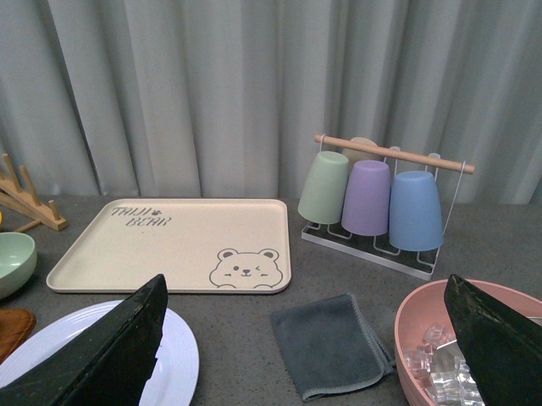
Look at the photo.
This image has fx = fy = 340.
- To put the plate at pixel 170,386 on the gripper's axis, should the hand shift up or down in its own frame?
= down
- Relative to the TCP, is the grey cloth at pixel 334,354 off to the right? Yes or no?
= yes
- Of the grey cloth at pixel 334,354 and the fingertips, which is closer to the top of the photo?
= the fingertips
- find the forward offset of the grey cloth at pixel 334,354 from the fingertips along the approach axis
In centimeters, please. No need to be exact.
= 19
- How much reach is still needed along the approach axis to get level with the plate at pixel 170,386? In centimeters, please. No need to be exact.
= 14
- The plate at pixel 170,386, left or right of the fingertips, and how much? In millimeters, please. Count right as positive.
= -116
